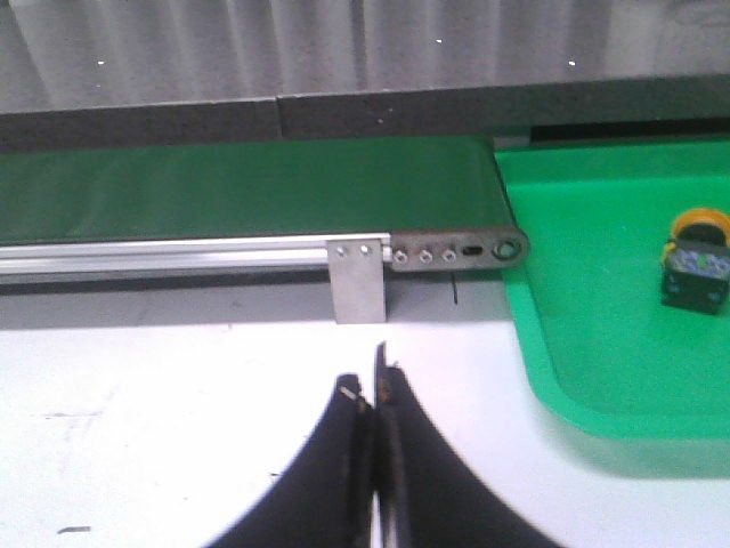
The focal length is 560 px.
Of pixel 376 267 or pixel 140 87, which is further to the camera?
pixel 140 87

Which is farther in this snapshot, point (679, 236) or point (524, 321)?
point (679, 236)

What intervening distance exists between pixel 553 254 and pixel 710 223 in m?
0.102

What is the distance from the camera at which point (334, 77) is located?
53.3cm

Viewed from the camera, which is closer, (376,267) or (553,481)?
(553,481)

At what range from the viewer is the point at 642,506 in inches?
10.09

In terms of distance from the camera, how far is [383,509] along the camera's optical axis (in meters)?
0.094

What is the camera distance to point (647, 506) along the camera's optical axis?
0.256 m

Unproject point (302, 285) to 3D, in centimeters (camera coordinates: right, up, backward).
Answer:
(-4.3, -1.8, -41.2)

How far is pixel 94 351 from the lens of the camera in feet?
1.228

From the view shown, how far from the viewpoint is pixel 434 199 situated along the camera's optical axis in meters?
0.366

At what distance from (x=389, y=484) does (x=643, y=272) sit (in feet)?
1.220

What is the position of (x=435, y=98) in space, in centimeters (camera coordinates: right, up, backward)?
(6.4, 14.0, -48.6)

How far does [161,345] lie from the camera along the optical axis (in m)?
0.374

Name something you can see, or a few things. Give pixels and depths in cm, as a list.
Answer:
- button (696,260): 34.9 cm
- green tray (593,344): 34.2 cm

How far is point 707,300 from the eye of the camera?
0.345 metres

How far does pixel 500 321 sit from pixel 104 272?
0.846ft

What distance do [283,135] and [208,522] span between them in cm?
34.4
